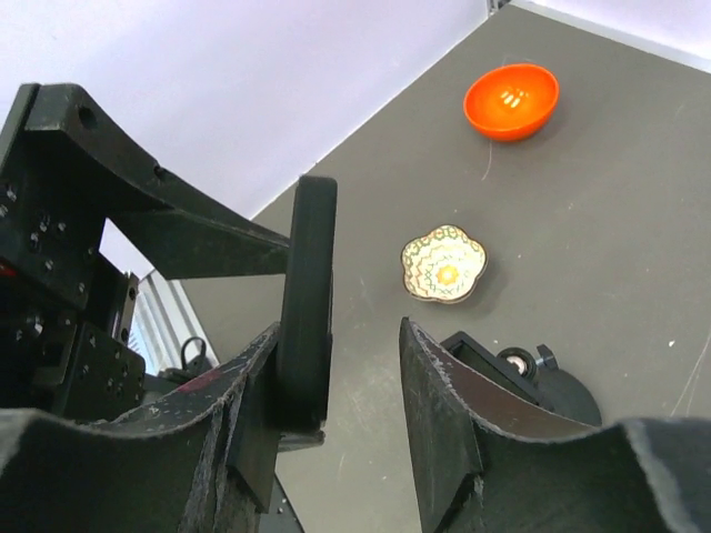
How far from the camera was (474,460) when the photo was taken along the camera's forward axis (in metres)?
0.060

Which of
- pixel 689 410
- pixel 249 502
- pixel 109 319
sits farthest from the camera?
pixel 689 410

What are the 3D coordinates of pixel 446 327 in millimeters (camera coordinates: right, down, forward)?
(104, 65, 499)

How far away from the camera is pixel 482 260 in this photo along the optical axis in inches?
18.77

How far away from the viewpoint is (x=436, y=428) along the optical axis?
0.280ft

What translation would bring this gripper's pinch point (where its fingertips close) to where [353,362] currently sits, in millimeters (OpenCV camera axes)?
(2, 90, 373)

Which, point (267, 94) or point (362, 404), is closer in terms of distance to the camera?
point (362, 404)

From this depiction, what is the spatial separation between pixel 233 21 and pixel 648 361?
61.3cm

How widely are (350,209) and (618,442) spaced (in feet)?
1.999

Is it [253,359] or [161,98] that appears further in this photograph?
[161,98]

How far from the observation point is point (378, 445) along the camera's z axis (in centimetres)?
46.6

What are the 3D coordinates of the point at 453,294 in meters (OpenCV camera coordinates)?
(0.109, 0.027, 0.483)

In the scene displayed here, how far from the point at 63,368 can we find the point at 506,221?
19.19 inches

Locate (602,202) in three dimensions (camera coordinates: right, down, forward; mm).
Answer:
(285, -78, 497)

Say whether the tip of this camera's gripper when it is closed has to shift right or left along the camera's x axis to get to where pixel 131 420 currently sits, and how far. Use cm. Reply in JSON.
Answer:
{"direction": "left", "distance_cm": 3.2}

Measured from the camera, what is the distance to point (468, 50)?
0.697 metres

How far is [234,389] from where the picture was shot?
8.8 centimetres

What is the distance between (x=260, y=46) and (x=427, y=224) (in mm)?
334

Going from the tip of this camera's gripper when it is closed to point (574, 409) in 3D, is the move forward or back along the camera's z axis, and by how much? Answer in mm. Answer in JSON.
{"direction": "forward", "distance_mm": 249}

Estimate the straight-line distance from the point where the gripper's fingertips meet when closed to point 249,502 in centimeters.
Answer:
6.9

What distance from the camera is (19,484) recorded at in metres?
0.032

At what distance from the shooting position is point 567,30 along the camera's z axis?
637mm

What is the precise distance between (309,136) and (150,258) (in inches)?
22.40

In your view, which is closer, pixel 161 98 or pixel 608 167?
pixel 608 167

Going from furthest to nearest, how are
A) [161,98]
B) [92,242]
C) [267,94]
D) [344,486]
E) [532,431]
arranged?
[267,94] > [161,98] > [344,486] > [92,242] > [532,431]

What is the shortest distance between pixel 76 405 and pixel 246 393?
0.097m

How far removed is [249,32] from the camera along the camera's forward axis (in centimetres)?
57.3
